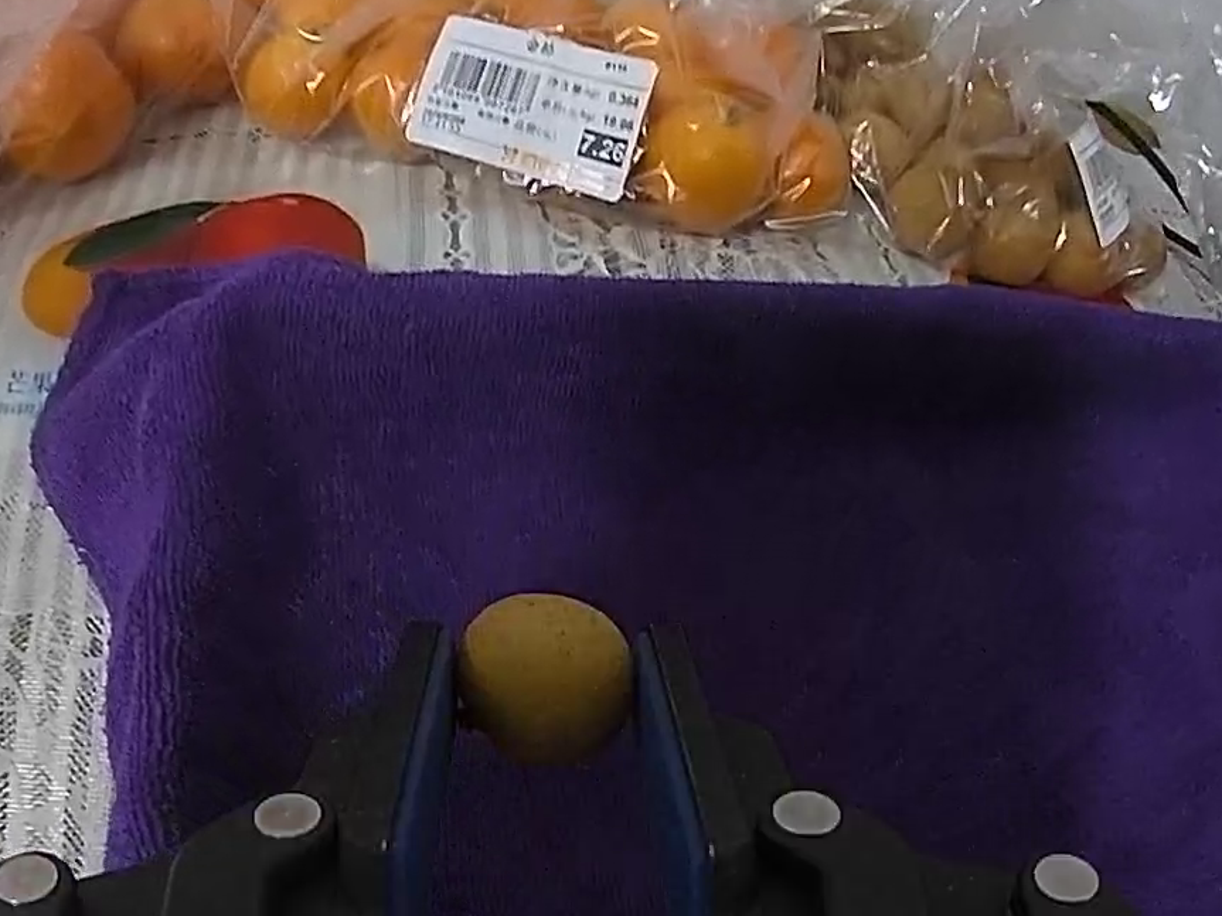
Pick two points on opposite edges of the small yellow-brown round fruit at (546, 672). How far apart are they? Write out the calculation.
True size ≈ 2.3 cm
Edge pixels: (546, 593), (546, 763)
Size in the image = 763 − 593 = 170 px
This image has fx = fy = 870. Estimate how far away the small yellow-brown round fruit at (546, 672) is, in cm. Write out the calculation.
Distance from the camera = focal length × true size ÷ size in the image = 870 × 2.3 ÷ 170 = 11.8 cm
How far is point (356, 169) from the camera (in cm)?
21.7
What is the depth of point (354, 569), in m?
0.15
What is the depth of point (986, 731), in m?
0.15
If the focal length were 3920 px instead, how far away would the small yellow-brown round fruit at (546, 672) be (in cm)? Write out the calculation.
Distance from the camera = focal length × true size ÷ size in the image = 3920 × 2.3 ÷ 170 = 53.0 cm
